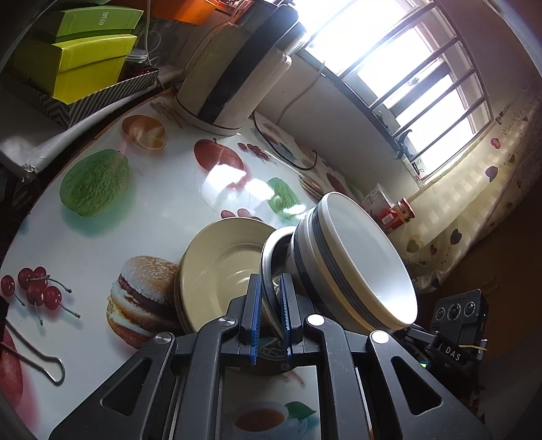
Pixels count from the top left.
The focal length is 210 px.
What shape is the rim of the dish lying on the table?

Round, like a circle

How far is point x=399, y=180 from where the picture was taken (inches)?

Estimated at 27.4 in.

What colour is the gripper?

The gripper is black.

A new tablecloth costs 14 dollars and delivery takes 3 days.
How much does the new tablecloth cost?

The new tablecloth costs 14 dollars.

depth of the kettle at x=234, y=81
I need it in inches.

It's about 8.0 in away.

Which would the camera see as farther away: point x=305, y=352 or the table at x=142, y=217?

The table at x=142, y=217, by depth.

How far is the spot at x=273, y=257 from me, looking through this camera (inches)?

The spot at x=273, y=257 sits about 5.2 in away.

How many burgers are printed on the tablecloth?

There is one burger printed on the tablecloth.

